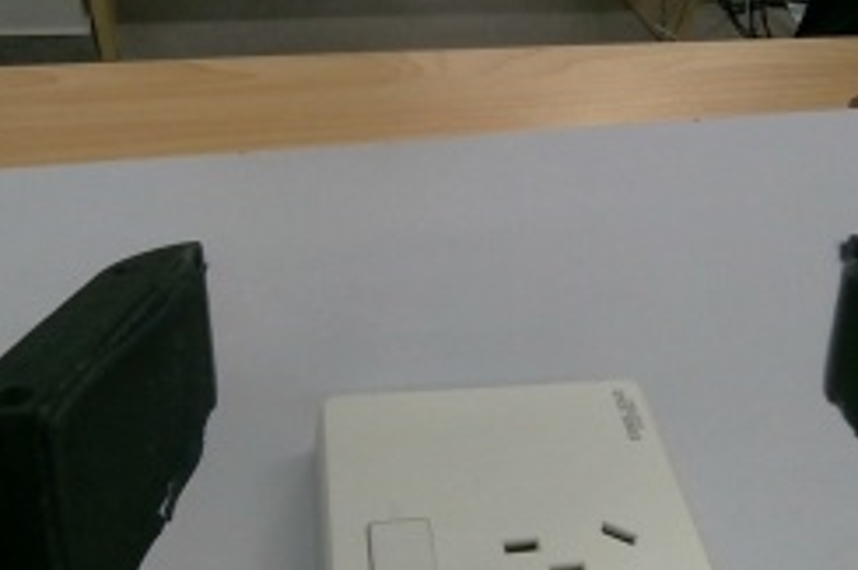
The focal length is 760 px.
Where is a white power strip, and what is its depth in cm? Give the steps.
Pixel: (513, 540)
Edges: (327, 517), (688, 517)
Size in pixels = 688 - 327 = 361 px
Actual size ~ 8.4 cm
Depth = focal length * actual size / size in pixels = 760 * 8.4 / 361 = 17.7 cm
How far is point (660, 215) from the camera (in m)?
0.29
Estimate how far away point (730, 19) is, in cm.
171.5
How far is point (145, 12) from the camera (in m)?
1.50
